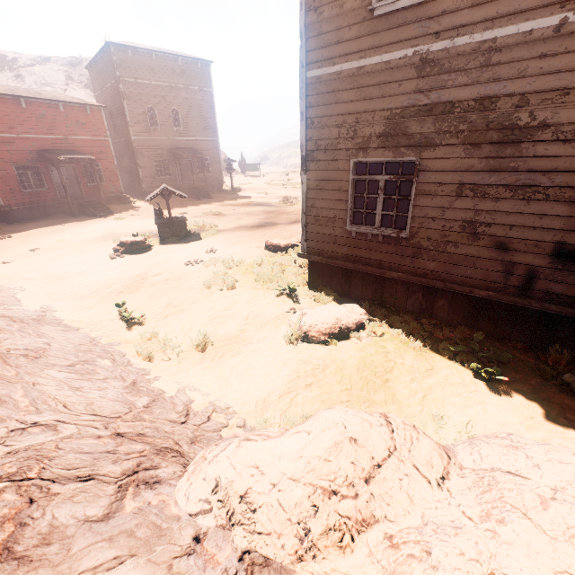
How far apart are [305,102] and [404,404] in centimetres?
635

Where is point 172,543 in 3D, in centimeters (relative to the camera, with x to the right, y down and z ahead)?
(-59, 131, 147)

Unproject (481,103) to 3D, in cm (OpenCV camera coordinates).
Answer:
(312, -296, 464)

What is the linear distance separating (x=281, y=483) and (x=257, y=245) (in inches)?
428

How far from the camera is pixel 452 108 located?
16.0ft

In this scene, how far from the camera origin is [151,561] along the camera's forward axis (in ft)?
4.29

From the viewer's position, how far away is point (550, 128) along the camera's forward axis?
4262 mm

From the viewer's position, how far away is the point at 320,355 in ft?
17.9

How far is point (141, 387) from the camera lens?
4.19m

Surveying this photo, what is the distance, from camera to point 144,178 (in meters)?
24.9

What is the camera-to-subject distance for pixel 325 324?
5887mm

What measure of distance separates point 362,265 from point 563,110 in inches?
158

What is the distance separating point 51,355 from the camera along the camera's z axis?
4.01 meters

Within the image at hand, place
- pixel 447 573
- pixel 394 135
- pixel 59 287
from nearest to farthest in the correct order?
pixel 447 573
pixel 394 135
pixel 59 287

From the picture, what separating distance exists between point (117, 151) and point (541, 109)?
32290mm

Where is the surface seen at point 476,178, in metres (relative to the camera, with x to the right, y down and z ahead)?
(3.29, -1.90, 5.00)

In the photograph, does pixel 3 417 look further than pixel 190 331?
No

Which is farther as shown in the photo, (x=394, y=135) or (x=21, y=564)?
(x=394, y=135)

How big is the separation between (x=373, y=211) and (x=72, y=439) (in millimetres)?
6172

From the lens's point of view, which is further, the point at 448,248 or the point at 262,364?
the point at 448,248

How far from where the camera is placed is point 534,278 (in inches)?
197

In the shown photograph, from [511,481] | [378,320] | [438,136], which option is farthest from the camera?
[378,320]

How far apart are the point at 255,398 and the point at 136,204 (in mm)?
22694
